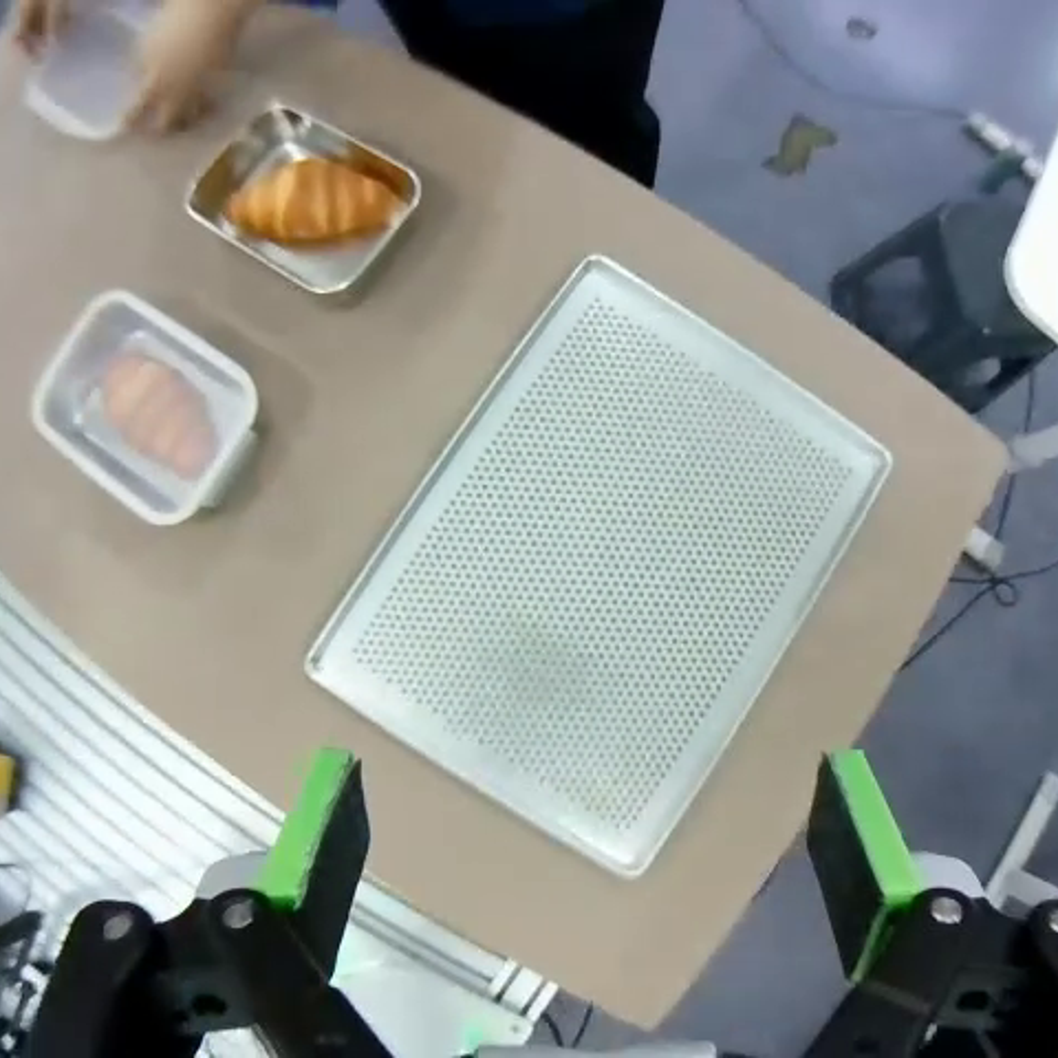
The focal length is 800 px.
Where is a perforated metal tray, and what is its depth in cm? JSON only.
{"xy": [580, 600], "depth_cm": 61.1}
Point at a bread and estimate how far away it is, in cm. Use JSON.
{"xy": [155, 408], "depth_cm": 55.8}
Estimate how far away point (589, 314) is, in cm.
63.1
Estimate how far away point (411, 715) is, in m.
0.594
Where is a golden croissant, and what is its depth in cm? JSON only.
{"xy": [316, 199], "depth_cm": 57.8}
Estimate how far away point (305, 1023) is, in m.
0.073
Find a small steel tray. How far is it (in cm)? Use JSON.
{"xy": [283, 133], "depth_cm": 60.5}
